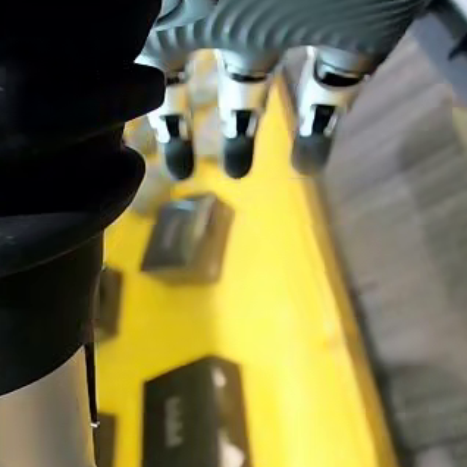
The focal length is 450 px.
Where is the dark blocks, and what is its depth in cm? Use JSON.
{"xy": [191, 425], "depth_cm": 46.4}
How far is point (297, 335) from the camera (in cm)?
48.2
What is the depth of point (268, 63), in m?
0.111
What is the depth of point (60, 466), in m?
0.078
